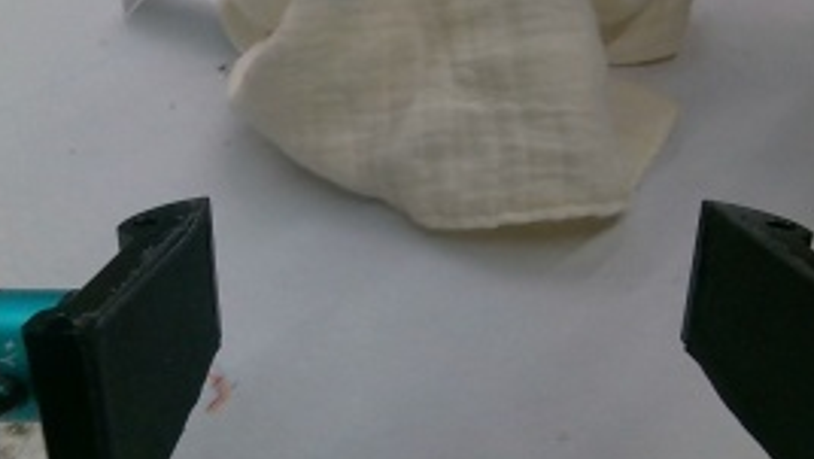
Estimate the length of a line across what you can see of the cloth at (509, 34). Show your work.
Physical size ≈ 17.9 cm
Opposite edges: (229, 34), (681, 34)
Apparent size = 681 − 229 = 452 px
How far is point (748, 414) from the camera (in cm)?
8.7
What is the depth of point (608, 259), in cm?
19.7
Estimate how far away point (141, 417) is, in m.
0.076
